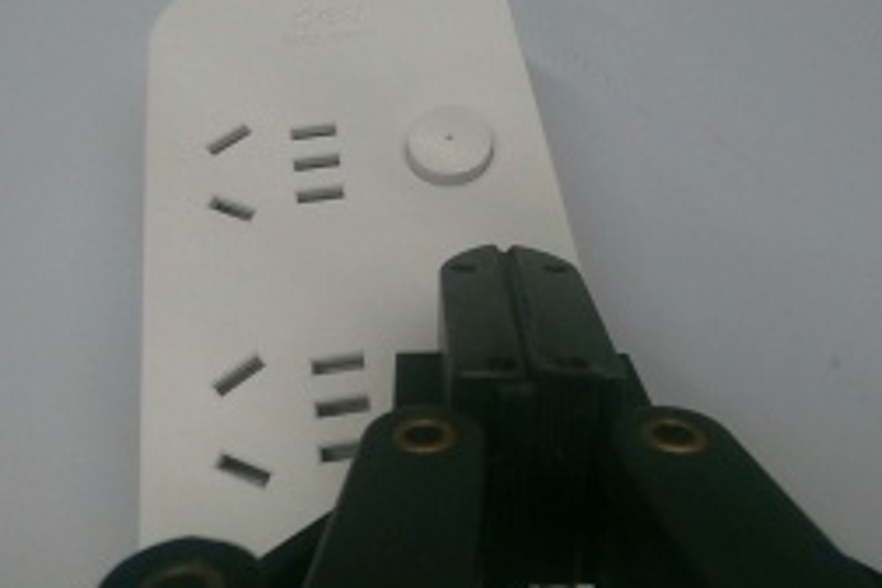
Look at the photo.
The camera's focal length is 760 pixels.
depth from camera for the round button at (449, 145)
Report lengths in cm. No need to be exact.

About 12 cm.

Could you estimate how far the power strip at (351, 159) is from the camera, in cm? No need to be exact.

About 12 cm.

